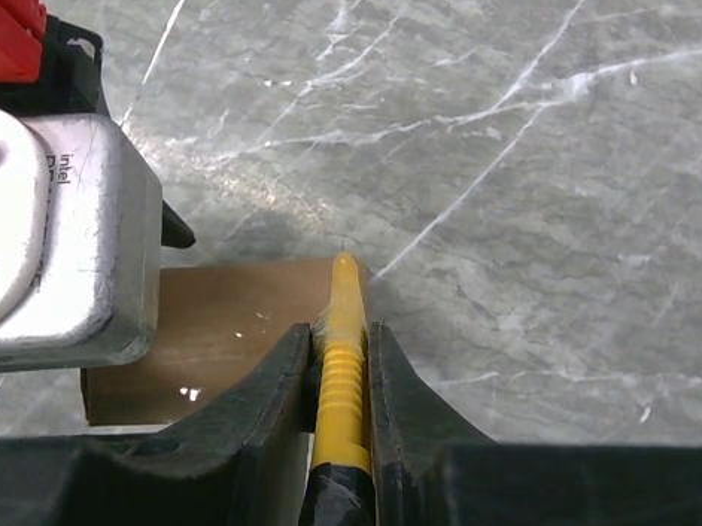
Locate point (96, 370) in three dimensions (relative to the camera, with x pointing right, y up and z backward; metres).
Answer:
(-0.099, -0.041, -0.227)

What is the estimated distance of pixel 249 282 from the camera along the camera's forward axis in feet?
0.75

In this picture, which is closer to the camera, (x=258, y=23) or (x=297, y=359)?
(x=297, y=359)

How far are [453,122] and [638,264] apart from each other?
129 mm

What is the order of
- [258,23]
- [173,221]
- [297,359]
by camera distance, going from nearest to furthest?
[297,359] < [173,221] < [258,23]

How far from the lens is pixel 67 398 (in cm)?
33.6

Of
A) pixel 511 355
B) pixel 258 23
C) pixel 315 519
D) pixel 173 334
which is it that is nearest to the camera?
pixel 315 519

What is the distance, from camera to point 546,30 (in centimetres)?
33.2

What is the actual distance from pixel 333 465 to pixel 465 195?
0.832 ft

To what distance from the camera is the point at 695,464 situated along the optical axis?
0.03m

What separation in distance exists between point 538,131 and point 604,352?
0.13m

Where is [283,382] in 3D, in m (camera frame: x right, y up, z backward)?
(-0.012, -0.021, -0.103)

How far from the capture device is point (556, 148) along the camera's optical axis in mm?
327

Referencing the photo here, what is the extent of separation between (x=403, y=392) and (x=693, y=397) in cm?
28.4

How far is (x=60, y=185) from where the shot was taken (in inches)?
3.88

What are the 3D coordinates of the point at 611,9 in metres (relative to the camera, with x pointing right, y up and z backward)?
(0.149, 0.144, -0.330)

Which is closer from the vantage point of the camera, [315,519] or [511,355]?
[315,519]

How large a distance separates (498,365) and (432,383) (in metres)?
0.04

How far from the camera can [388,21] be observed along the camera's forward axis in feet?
1.11

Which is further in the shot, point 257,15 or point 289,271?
point 257,15

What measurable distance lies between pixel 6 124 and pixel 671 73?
340mm

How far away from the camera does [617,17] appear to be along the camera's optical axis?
32.9 cm

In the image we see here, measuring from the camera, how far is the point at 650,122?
1.064 feet
